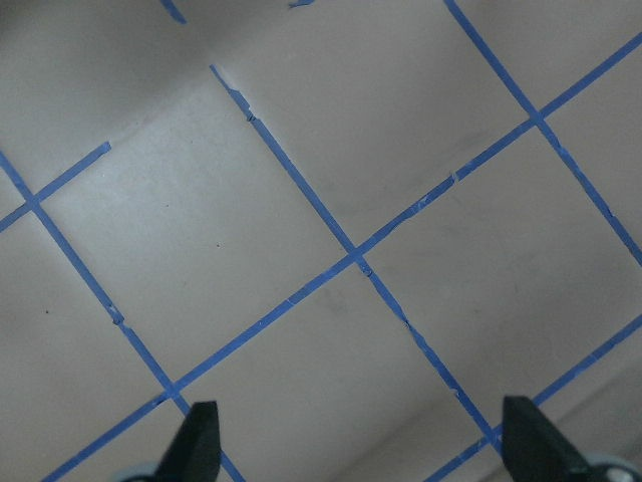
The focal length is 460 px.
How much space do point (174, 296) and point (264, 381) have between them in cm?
12.9

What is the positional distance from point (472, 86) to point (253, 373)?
1.240ft

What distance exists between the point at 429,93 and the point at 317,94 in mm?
118

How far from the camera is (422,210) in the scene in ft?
1.594

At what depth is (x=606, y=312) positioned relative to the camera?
0.485 meters

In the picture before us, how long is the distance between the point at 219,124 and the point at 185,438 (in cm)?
41.1

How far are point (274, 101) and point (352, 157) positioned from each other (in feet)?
0.330

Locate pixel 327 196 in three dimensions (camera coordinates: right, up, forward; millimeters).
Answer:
(1, 44, 486)

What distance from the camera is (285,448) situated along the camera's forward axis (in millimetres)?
484

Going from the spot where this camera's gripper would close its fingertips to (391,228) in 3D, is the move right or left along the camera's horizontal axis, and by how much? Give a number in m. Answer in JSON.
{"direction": "right", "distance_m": 0.057}

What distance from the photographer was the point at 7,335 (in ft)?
1.592

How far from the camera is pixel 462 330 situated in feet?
1.591

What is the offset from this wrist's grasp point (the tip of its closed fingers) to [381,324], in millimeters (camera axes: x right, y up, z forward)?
(47, -31, 325)

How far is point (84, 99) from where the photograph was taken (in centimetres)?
48.7

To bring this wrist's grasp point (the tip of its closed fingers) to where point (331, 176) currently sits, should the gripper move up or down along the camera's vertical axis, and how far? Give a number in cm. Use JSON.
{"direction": "up", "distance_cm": 12.5}

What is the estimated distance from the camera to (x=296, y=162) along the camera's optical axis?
1.596ft

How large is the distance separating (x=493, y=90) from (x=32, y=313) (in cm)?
53.8

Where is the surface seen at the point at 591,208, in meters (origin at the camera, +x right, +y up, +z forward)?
(0.277, 0.031, 0.485)

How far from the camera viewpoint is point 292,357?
1.591ft

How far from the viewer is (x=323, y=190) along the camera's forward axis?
486 mm

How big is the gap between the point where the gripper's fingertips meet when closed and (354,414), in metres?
0.348

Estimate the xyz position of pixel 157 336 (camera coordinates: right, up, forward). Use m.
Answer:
(-0.177, -0.104, 0.485)
